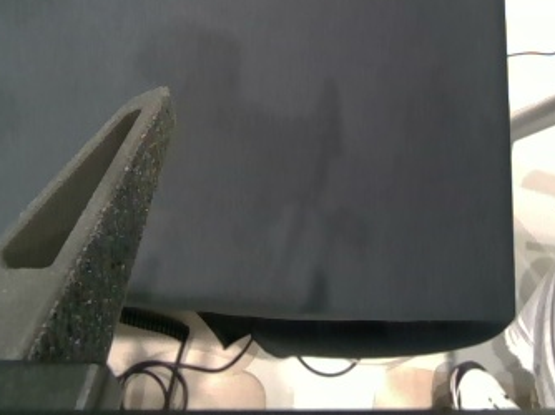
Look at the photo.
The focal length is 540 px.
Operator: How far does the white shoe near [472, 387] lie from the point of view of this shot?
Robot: 1.027 m
